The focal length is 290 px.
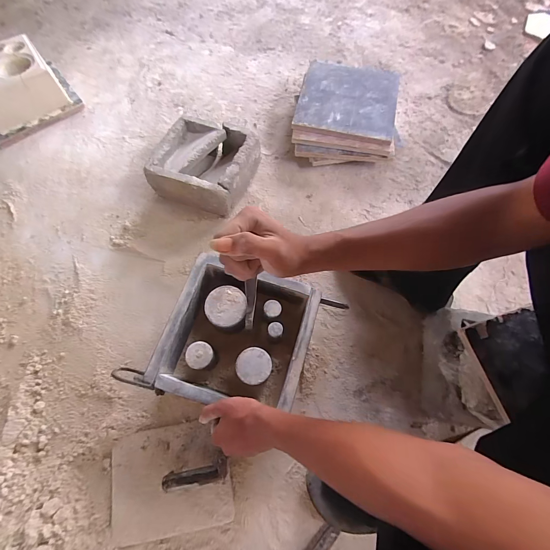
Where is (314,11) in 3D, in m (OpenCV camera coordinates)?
(0.139, -0.930, 1.021)

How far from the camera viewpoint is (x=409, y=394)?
582 millimetres

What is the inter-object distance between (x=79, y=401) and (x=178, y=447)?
0.215 m

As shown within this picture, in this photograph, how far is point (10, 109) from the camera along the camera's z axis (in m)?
0.706

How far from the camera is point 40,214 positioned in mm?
689

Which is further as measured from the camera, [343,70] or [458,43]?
[458,43]

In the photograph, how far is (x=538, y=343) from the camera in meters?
0.451

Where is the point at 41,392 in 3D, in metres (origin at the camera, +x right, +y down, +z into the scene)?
(-0.451, 0.226, 0.559)

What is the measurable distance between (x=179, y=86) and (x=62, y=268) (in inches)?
23.58

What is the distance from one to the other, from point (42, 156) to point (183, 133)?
0.365 m

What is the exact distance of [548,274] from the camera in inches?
15.60

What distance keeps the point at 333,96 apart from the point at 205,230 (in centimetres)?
48.9

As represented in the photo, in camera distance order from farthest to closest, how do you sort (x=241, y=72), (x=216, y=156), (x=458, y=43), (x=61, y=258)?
(x=458, y=43) > (x=241, y=72) > (x=216, y=156) > (x=61, y=258)

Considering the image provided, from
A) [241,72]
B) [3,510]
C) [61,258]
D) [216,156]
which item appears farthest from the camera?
[241,72]

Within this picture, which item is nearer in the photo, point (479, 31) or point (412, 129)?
point (412, 129)

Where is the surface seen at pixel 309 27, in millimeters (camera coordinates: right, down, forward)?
(118, -847, 992)

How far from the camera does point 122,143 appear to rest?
2.534 feet

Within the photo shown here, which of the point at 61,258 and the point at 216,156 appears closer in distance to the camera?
the point at 61,258

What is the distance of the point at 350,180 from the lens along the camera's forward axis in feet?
2.521

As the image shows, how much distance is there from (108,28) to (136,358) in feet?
3.385

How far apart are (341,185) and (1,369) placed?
865 millimetres

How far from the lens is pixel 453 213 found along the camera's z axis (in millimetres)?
318

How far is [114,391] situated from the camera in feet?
1.832
